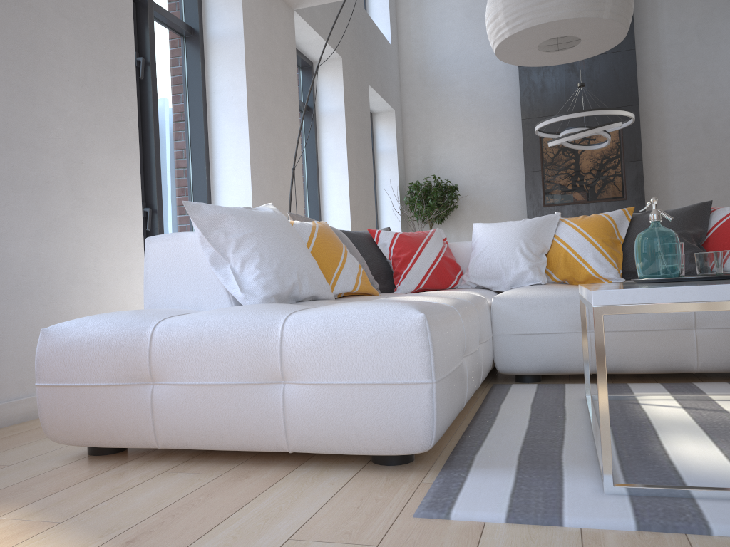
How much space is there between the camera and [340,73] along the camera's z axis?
6.92m

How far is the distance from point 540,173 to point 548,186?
215mm

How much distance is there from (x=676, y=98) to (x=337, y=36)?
15.6 feet

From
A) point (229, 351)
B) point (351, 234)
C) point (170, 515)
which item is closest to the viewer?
point (170, 515)

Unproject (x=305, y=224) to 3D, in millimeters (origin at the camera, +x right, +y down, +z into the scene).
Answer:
(-265, -217, 2813)

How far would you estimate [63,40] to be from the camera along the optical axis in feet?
9.67

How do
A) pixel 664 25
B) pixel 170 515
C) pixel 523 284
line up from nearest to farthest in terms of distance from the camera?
pixel 170 515 < pixel 523 284 < pixel 664 25

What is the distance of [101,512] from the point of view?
143cm

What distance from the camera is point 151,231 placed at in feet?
13.6

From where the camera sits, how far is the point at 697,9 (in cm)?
836

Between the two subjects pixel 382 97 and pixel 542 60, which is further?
pixel 382 97

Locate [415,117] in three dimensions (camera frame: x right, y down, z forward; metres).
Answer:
(0.75, -2.34, 9.48)

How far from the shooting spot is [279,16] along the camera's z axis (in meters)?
5.35

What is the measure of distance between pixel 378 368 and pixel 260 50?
401cm

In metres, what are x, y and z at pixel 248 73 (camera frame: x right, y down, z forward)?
(-0.87, -1.51, 4.75)

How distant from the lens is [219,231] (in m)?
2.28

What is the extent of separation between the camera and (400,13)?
956cm

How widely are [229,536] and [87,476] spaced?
691mm

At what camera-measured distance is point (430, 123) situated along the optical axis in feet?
30.9

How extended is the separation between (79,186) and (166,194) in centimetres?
147

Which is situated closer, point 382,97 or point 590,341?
point 590,341

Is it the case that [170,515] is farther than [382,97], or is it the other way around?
[382,97]

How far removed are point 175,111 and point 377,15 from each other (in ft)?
18.0
